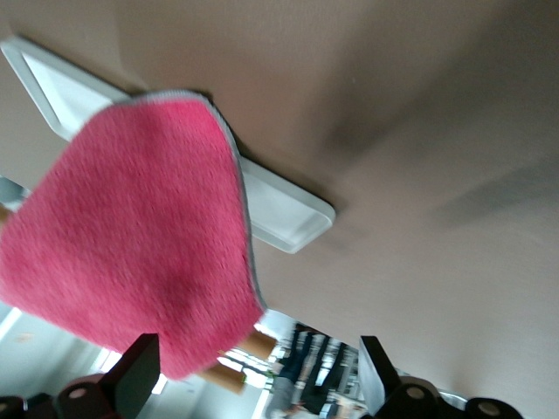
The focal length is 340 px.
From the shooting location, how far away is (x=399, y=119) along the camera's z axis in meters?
0.14

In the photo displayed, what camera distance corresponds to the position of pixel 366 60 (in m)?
0.13

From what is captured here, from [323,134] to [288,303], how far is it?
1.360 feet

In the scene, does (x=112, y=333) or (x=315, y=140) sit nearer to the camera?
(x=315, y=140)

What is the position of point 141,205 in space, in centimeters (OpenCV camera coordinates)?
(-8.2, -0.5, 19.7)

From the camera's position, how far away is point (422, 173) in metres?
0.17

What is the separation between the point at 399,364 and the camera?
0.63m

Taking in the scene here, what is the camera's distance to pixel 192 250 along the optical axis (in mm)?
198

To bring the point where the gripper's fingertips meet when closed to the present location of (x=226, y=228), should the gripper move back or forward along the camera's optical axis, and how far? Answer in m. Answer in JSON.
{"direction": "forward", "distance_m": 0.035}

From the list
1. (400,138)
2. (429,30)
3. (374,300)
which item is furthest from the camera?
(374,300)

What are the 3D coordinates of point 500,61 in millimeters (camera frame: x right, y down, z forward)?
(71, -49, 109)

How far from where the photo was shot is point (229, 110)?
187 mm

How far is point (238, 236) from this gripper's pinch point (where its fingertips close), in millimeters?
61

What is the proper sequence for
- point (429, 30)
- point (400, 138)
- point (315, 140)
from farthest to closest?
point (315, 140) → point (400, 138) → point (429, 30)

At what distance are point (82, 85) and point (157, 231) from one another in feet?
0.34

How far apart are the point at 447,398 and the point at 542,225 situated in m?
0.68

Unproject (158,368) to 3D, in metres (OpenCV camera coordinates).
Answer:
(-0.055, 0.069, 0.150)

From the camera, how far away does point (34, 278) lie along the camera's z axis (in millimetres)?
193

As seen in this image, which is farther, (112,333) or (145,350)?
(112,333)

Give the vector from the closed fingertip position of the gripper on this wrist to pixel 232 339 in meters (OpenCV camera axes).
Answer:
(-0.018, 0.009, 0.027)

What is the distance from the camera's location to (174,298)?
193 mm

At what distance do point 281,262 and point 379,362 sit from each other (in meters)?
0.26

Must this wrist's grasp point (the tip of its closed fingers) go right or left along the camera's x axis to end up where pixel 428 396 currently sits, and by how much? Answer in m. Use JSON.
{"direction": "right", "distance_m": 0.054}

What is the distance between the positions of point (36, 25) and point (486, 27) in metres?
0.22

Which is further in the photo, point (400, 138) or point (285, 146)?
point (285, 146)

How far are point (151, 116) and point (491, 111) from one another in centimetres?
17.4

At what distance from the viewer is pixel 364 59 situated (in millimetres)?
128
